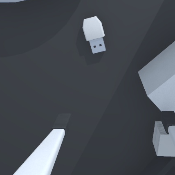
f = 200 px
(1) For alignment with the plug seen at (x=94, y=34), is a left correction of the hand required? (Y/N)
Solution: Y.
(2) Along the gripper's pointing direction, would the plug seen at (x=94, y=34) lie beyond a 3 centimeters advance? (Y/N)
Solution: Y.
